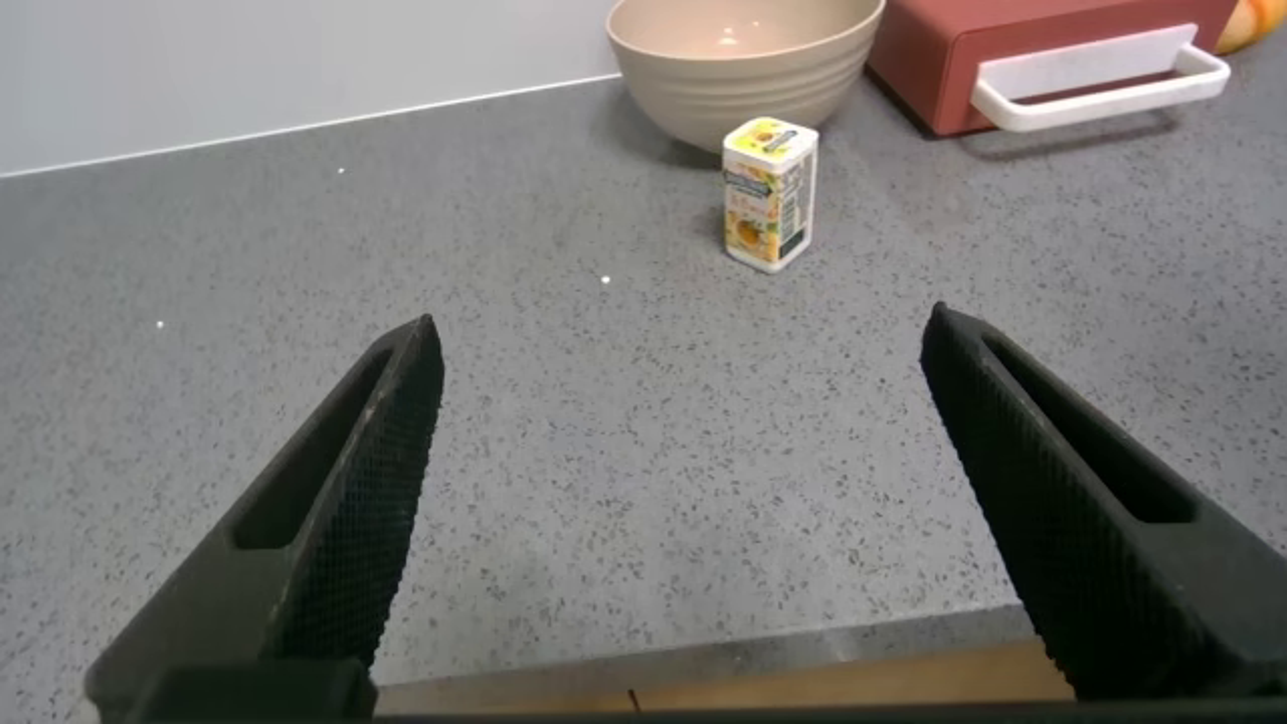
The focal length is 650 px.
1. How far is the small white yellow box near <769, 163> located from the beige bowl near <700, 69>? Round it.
Measured in 3D, the distance from the small white yellow box near <769, 163> to the beige bowl near <700, 69> is 0.11 metres.
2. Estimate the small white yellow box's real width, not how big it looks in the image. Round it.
In reality, the small white yellow box is 0.05 metres wide.
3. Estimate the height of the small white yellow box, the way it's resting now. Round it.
The small white yellow box stands 0.08 metres high.
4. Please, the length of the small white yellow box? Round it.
Lengthwise, the small white yellow box comes in at around 0.09 metres.
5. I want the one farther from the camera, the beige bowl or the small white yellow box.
Of the beige bowl and the small white yellow box, the camera is farther from the beige bowl.
